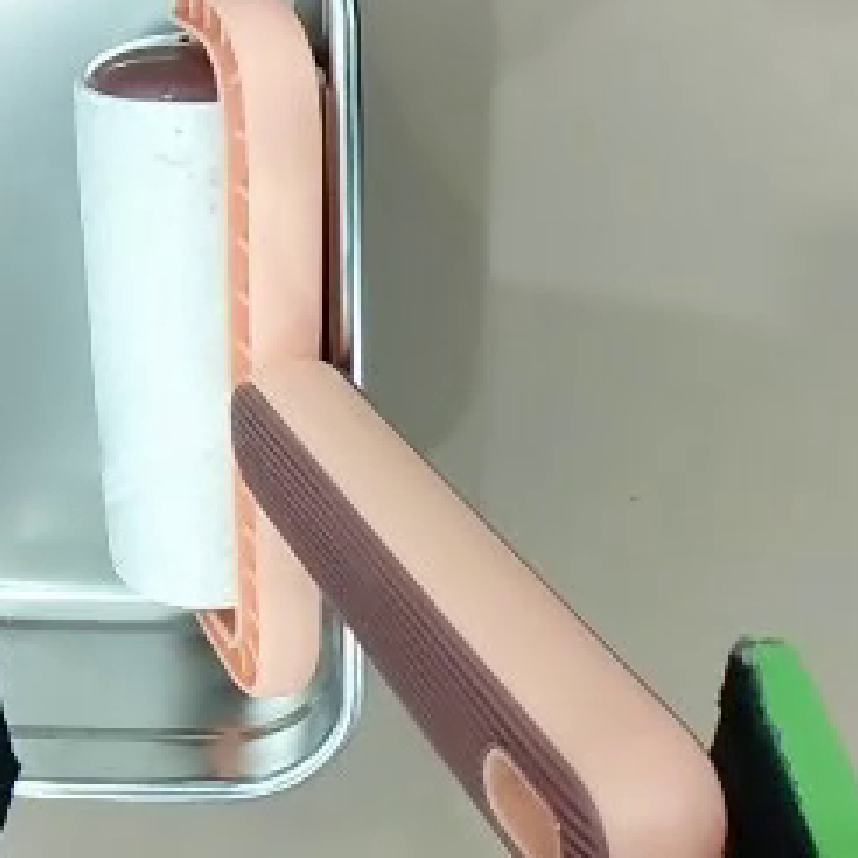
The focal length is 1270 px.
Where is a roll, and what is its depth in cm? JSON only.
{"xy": [148, 113], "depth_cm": 19.9}
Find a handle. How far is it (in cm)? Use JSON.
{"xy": [569, 754], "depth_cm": 12.4}
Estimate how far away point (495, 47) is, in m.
0.243
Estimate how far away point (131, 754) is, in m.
0.251
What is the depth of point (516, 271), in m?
0.262
